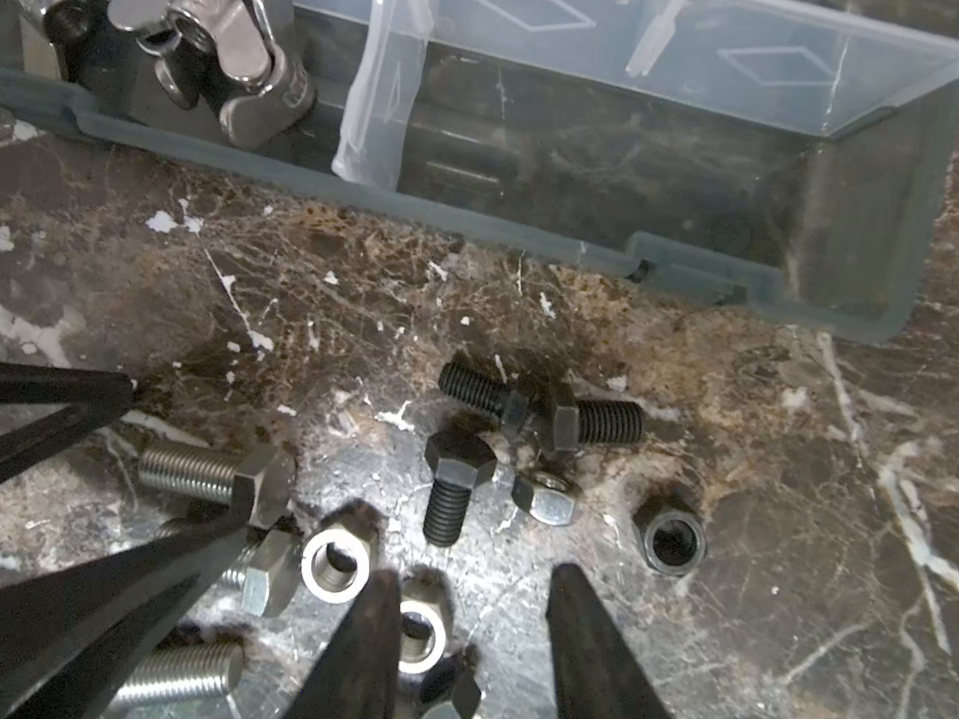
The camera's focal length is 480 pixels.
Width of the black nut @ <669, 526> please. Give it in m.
Around 0.02 m
